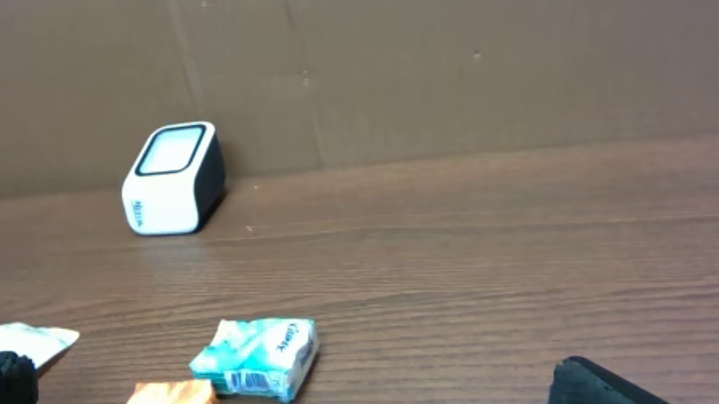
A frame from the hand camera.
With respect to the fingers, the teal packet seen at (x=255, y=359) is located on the left.
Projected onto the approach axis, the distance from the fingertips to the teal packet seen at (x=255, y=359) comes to 7 inches.
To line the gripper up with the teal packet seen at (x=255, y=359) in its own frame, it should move 1 inch to the left and 6 inches down.
